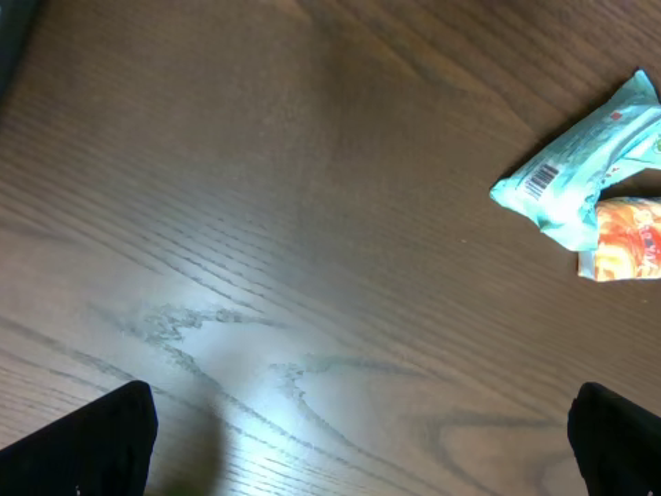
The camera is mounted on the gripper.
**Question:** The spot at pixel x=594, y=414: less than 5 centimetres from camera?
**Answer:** No.

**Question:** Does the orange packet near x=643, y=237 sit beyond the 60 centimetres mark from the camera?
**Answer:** No.

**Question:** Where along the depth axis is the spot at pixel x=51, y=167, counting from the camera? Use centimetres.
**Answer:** It's about 27.9 centimetres away.

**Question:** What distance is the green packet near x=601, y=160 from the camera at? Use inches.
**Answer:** Roughly 10.0 inches from the viewpoint.

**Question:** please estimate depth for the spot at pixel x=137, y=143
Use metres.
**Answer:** 0.279 metres.

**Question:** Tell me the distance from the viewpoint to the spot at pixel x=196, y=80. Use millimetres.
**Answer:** Roughly 275 millimetres from the viewpoint.

